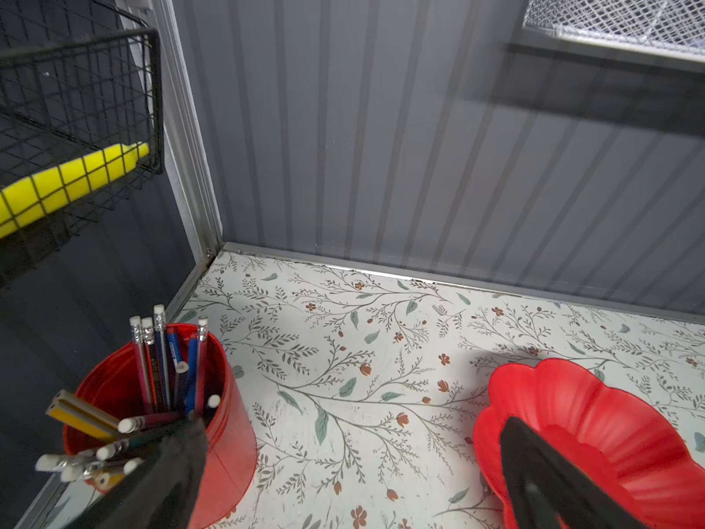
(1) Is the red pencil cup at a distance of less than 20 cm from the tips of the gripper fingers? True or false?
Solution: false
